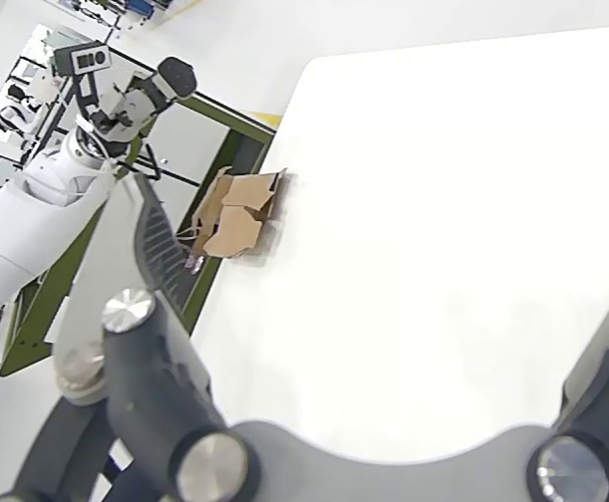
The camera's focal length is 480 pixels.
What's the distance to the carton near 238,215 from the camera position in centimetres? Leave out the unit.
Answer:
80.4
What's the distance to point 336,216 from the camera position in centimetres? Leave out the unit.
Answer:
62.2
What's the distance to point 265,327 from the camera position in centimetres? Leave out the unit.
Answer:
69.3
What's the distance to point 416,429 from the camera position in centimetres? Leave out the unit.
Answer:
43.2
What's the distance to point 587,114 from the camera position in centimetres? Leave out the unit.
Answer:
34.3
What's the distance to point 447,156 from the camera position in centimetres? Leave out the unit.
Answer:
47.8
